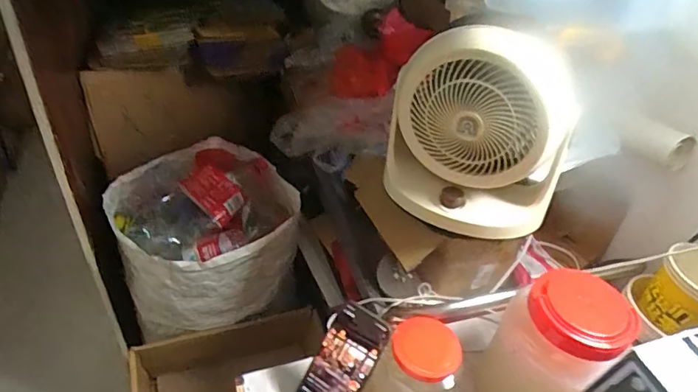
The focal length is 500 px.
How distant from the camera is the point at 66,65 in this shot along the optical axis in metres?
0.994

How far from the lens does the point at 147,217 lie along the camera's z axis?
3.382 ft

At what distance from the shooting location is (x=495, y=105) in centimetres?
62.5

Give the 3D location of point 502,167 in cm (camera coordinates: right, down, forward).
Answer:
(20.6, -3.8, 66.7)

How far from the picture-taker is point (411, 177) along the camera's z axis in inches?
29.71

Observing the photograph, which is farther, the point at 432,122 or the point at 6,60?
the point at 6,60

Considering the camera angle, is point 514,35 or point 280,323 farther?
point 280,323

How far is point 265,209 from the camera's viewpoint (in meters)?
1.039

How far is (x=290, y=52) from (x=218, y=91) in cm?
20.0

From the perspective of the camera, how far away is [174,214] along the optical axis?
103.0 centimetres

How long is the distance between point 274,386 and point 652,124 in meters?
0.682

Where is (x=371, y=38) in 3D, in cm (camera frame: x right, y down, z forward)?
(4.8, -33.7, 106.2)

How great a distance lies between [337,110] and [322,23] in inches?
15.52

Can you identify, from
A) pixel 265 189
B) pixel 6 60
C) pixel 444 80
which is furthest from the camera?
pixel 6 60

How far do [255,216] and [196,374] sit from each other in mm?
432

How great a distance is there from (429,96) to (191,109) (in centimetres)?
75.6

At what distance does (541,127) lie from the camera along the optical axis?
63.2cm

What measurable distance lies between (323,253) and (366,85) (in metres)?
0.430

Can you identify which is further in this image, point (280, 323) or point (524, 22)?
point (280, 323)

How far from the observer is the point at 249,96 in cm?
120.8

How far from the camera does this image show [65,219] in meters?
2.025

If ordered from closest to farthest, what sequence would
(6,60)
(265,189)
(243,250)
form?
(243,250) → (265,189) → (6,60)

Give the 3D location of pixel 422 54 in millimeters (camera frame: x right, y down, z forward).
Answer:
(98, -190, 664)
